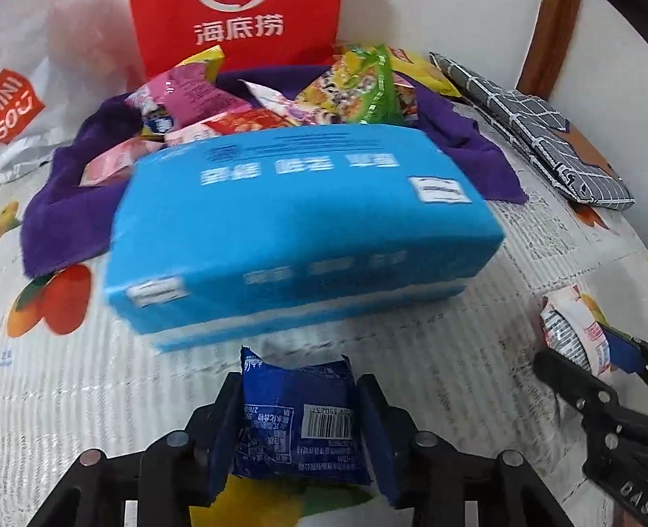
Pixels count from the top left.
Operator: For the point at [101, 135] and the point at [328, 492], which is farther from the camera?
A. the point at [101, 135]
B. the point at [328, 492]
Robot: A. the point at [101, 135]
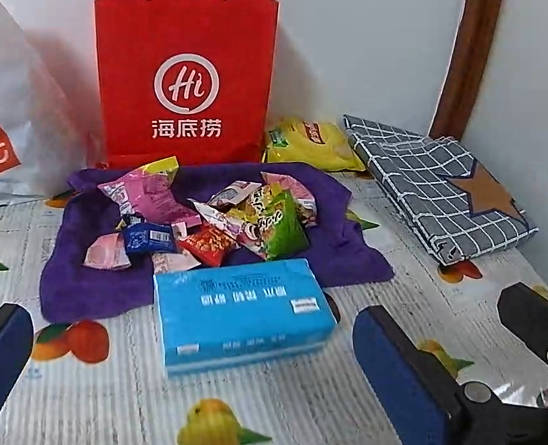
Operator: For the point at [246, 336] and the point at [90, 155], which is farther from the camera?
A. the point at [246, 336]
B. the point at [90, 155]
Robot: B. the point at [90, 155]
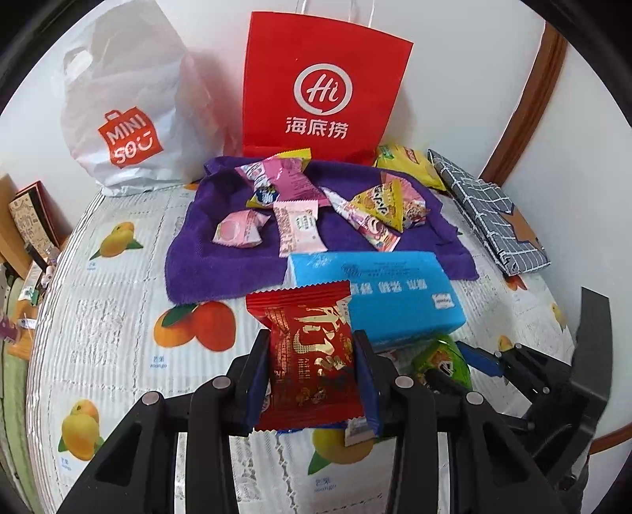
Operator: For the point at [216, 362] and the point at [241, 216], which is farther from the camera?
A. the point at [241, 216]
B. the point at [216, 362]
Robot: A. the point at [241, 216]
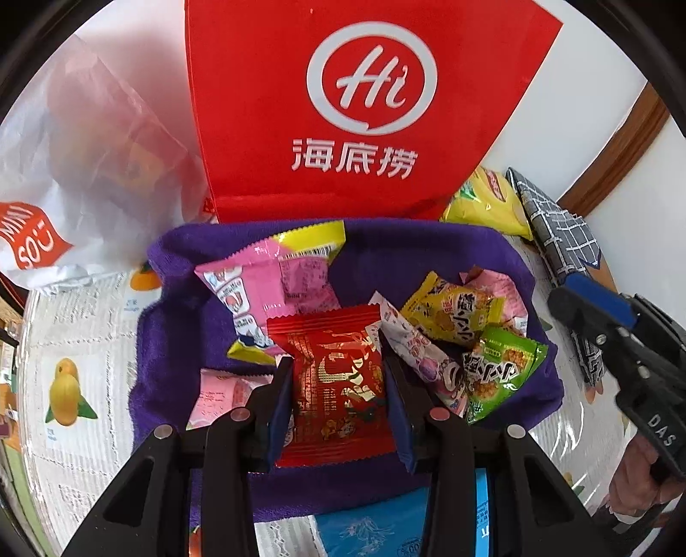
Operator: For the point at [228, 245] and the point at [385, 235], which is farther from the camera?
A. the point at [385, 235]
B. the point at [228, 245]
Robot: A. the point at [385, 235]
